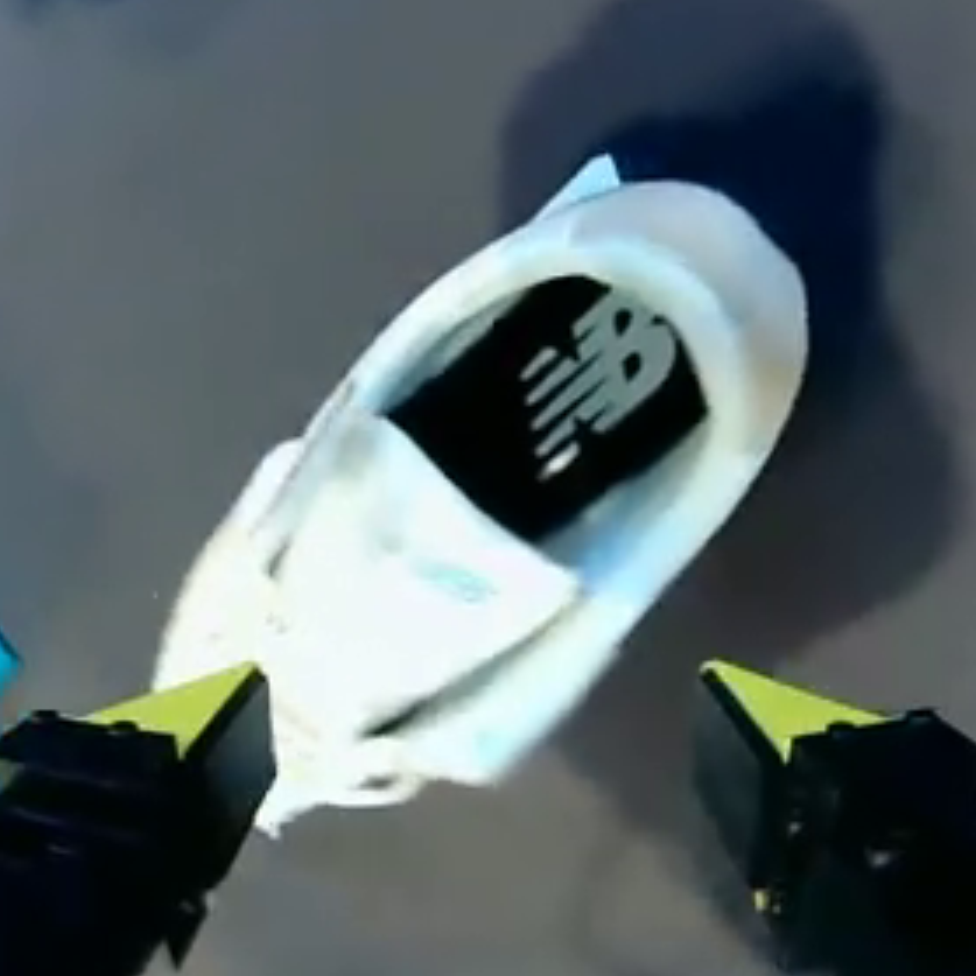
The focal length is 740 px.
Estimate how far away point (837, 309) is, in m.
0.222
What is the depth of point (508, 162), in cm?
23.7
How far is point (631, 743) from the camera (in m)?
0.265
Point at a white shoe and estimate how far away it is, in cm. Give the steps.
Position in the image: (428, 638)
Endpoints: (349, 374), (624, 632)
Span in pixels = sqrt((624 - 349)**2 + (632 - 374)**2) = 377 px
Actual span ~ 8.7 cm
Depth = focal length * actual span / span in pixels = 740 * 8.7 / 377 = 17.1 cm
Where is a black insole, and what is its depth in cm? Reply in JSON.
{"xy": [575, 393], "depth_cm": 20.2}
